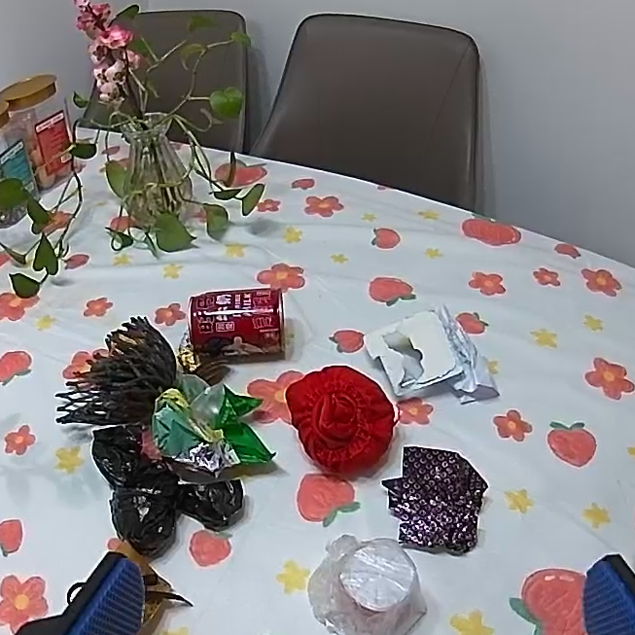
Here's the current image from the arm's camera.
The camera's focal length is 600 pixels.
### Before the grasp: does the red drink can at [229, 321] fit within a 0.1 metres grip aperture? Return a boolean.
True

### How much does the red drink can at [229, 321] measure along its longest side (m)?
About 0.089 metres.

### Work out which of the vase and the red drink can at [229, 321] is closer to the camera.
The red drink can.

